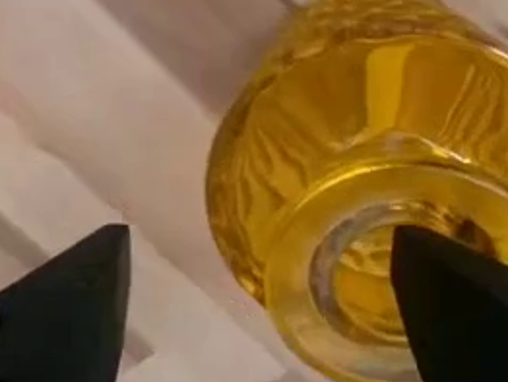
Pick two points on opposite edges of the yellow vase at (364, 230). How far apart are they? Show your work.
Physical size ≈ 6.1 cm
Opposite edges: (286, 341), (497, 45)
Size in pixels = sqrt((497 - 286)^2 + (341 - 45)^2) = 364 px
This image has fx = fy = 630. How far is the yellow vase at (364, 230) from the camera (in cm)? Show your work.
Distance from the camera = focal length * physical size / size in pixels = 630 * 6.1 / 364 = 10.6 cm
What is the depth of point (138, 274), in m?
0.236
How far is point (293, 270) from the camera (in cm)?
10.4
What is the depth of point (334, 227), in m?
0.101
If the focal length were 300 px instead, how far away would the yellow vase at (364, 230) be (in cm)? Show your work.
Distance from the camera = focal length * physical size / size in pixels = 300 * 6.1 / 364 = 5.0 cm
